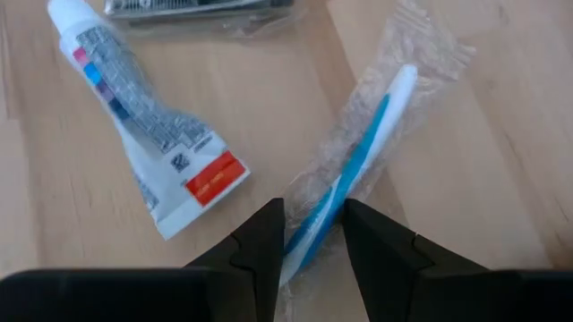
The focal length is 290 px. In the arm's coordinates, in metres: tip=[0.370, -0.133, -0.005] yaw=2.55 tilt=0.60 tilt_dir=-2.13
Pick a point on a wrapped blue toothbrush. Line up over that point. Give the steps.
Wrapped blue toothbrush: pixel (354, 179)
Going straight down, the gripper lands at: (315, 214)
Offset right in the picture ≈ 0.015 m
Offset up in the picture ≈ 0.012 m
Picture right, in the arm's axes = (cos(yaw), sin(yaw)) = (cos(2.55), sin(2.55)) = (-0.830, 0.558)
Picture up, in the arm's axes = (-sin(yaw), cos(yaw)) = (-0.558, -0.830)
Move = offset right × picture right + offset up × picture up = 0.015 × (-0.830, 0.558) + 0.012 × (-0.558, -0.830) = (-0.019, -0.002) m
Target = tip + move = (0.370, -0.133) + (-0.019, -0.002) = (0.351, -0.135) m
Distance to move = √((-0.019)² + (-0.002)²) = 0.019 m
Already lined up (within 0.02 m)? 0.019 < 0.02, so yes
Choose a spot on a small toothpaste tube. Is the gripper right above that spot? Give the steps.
Small toothpaste tube: pixel (143, 134)
Going straight down, the gripper lands at: (315, 214)
Offset right in the picture ≈ -0.058 m
Offset up in the picture ≈ 0.025 m
Picture right, in the arm's axes = (cos(yaw), sin(yaw)) = (cos(2.55), sin(2.55)) = (-0.830, 0.558)
Picture up, in the arm's axes = (-sin(yaw), cos(yaw)) = (-0.558, -0.830)
Move = offset right × picture right + offset up × picture up = -0.058 × (-0.830, 0.558) + 0.025 × (-0.558, -0.830) = (0.034, -0.053) m
Target = tip + move = (0.370, -0.133) + (0.034, -0.053) = (0.404, -0.186) m
Distance to move = √(0.034² + (-0.053)²) = 0.063 m
Lined up (within 0.02 m)? 0.063 ≥ 0.02, so no
